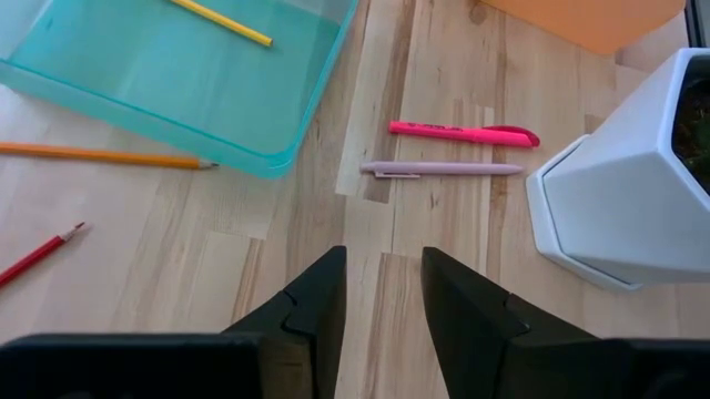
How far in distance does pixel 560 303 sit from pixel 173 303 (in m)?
0.30

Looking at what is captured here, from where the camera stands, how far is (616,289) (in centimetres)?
29.4

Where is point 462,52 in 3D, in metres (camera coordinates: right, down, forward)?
(0.102, -0.146, 0.348)

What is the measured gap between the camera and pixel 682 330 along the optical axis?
1.001ft

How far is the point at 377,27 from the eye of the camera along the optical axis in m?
0.34

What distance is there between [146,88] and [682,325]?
493 millimetres

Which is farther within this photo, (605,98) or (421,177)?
(605,98)

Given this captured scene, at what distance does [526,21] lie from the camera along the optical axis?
14.57 inches

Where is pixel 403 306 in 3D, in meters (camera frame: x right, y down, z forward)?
(0.035, 0.080, 0.276)

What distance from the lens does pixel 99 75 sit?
28.6cm

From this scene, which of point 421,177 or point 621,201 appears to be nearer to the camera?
point 621,201

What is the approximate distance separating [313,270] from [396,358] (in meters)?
0.21

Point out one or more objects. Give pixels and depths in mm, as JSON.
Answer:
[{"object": "green tray", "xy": [190, 89], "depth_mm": 295}, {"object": "white plant pot", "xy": [621, 211], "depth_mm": 215}, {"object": "pink pen", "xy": [465, 133], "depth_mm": 314}, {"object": "orange pencil", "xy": [105, 156], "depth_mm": 268}, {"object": "red pencil", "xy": [41, 254], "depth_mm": 244}, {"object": "pale pen", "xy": [440, 170], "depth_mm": 306}]

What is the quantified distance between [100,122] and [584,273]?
1.315 ft

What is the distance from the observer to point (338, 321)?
0.282 feet

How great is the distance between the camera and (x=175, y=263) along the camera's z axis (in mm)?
259

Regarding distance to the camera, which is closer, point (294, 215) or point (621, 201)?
point (621, 201)

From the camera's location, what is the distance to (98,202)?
0.26 m
